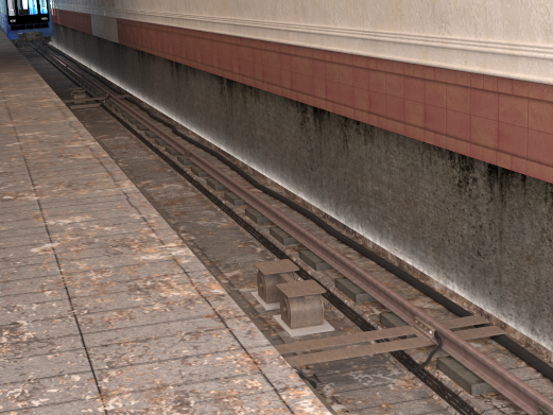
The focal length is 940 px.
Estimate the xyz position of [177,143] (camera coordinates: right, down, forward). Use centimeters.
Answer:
(-166, -107, 1570)

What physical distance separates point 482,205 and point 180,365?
3.97 meters

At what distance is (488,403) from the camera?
250 inches

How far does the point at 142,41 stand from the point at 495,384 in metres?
16.6

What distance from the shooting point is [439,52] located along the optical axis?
26.0ft

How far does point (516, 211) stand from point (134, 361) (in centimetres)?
377

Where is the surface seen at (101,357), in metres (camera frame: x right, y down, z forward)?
(-0.88, 0.75, 4.66)

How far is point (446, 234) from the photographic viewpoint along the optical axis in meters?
8.45

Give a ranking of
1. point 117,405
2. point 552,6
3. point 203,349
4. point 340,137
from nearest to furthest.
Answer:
point 117,405, point 203,349, point 552,6, point 340,137

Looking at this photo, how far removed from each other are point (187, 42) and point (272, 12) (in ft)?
17.3

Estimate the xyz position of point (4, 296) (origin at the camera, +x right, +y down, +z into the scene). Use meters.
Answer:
(-1.66, 0.55, 5.64)

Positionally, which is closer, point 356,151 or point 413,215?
point 413,215

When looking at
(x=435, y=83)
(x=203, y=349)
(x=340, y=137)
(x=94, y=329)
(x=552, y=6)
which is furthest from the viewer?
(x=340, y=137)

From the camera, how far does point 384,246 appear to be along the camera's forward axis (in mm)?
9789

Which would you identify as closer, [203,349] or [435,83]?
[203,349]

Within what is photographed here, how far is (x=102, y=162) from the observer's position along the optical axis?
9819 millimetres

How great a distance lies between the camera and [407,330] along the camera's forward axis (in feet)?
24.3

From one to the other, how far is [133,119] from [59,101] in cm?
424

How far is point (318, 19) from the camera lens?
1051 centimetres

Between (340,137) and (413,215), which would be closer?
(413,215)

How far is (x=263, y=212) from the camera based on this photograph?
11187 mm

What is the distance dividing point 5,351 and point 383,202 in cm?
556

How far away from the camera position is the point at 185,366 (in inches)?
178
